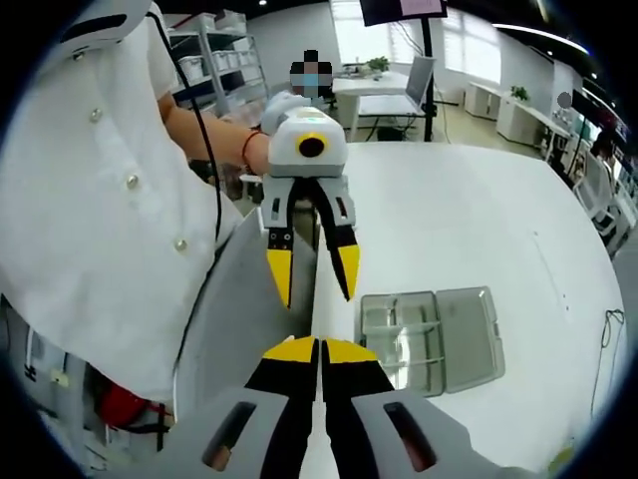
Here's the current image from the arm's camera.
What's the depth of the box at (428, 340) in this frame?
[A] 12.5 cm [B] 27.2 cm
B
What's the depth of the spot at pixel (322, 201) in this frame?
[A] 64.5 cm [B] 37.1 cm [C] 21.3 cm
C
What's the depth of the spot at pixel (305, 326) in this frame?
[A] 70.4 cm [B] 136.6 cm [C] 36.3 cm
C
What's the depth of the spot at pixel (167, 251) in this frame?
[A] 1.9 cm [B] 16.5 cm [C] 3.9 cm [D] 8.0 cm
B
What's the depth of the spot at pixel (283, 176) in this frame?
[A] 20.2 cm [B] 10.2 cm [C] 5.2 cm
A
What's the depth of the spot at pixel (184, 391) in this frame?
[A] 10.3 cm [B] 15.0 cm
B
